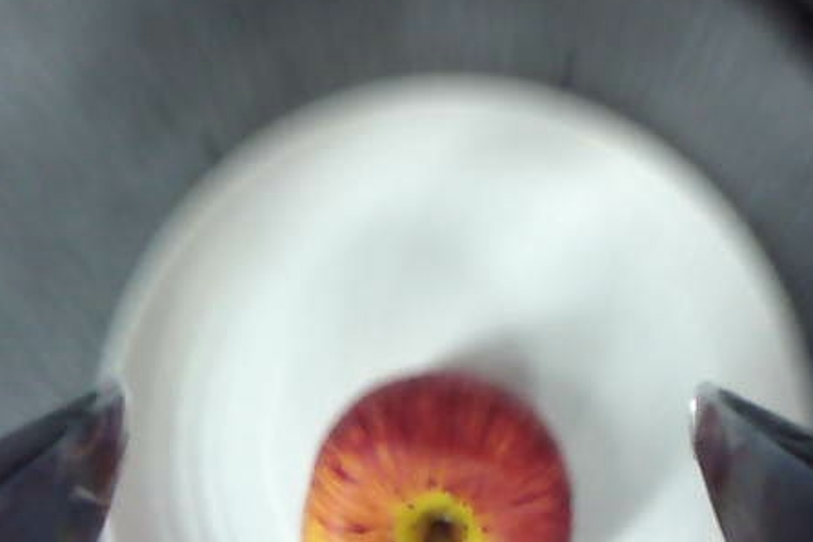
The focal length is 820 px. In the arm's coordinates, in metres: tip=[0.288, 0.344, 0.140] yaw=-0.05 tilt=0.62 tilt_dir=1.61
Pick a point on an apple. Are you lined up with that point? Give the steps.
Apple: pixel (439, 524)
Where the gripper would land if it went straight down: (428, 421)
Gap right in the image ≈ 0.002 m
Gap up in the image ≈ -0.023 m
Image right, in the arm's axes = (cos(yaw), sin(yaw)) = (cos(-0.05), sin(-0.05)) = (0.999, -0.050)
Image up, in the arm's axes = (-sin(yaw), cos(yaw)) = (0.050, 0.999)
Move = gap right * image right + gap up * image up = 0.002 * (0.999, -0.050) + (-0.023) * (0.050, 0.999) = (0.001, -0.023) m
Goal = tip + move = (0.288, 0.344) + (0.001, -0.023) = (0.289, 0.321) m
Length of the move = sqrt(0.001^2 + (-0.023)^2) = 0.023 m
Lined up (within 0.02 m)? 0.023 >= 0.02, so no
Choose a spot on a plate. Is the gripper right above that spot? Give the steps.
Plate: pixel (366, 270)
Where the gripper would land if it went straight down: (428, 421)
Gap right in the image ≈ -0.022 m
Gap up in the image ≈ 0.047 m
Image right, in the arm's axes = (cos(yaw), sin(yaw)) = (cos(-0.05), sin(-0.05)) = (0.999, -0.050)
Image up, in the arm's axes = (-sin(yaw), cos(yaw)) = (0.050, 0.999)
Move = gap right * image right + gap up * image up = -0.022 * (0.999, -0.050) + 0.047 * (0.050, 0.999) = (-0.020, 0.048) m
Goal = tip + move = (0.288, 0.344) + (-0.020, 0.048) = (0.268, 0.392) m
Length of the move = sqrt((-0.020)^2 + 0.048^2) = 0.052 m
Lined up (within 0.02 m)? 0.052 >= 0.02, so no
